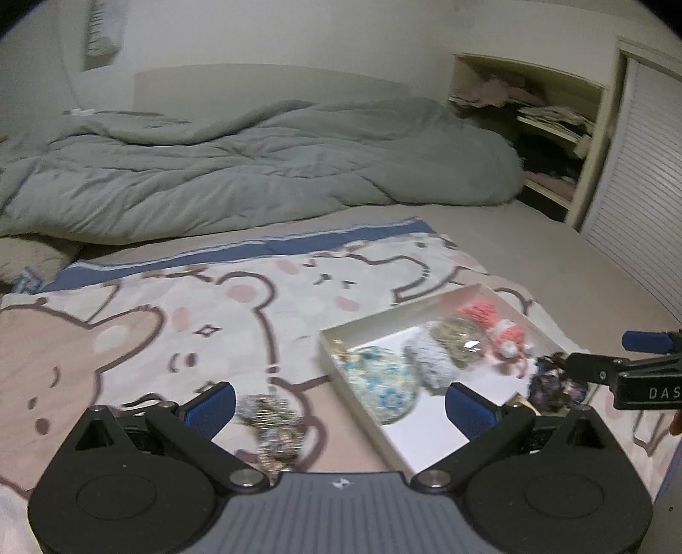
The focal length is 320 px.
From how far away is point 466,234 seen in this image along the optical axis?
80.2cm

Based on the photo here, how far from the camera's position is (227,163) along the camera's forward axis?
2.419ft

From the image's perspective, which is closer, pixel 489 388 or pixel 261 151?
pixel 489 388

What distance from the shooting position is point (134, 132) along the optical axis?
66.3 cm

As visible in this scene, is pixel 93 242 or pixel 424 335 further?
pixel 93 242

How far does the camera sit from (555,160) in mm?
1078

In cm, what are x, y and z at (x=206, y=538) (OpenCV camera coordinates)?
(-2.3, 3.9, 4.1)

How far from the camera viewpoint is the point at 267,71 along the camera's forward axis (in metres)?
0.915

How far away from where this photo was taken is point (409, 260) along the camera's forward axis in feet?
2.061

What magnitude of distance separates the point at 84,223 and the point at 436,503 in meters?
0.727

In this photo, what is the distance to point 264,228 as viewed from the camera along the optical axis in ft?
2.305

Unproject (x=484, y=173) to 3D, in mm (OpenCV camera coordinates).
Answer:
(525, -505, 1000)

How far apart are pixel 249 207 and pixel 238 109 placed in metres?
0.512

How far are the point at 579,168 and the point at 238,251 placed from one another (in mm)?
1384

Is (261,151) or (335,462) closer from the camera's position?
(335,462)

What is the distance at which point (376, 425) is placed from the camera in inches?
11.59

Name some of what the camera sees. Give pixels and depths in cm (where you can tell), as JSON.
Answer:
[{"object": "slatted door", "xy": [640, 192]}, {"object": "speckled scrunchie", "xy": [273, 431], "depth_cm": 28.5}]

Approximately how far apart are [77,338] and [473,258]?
81.0 centimetres
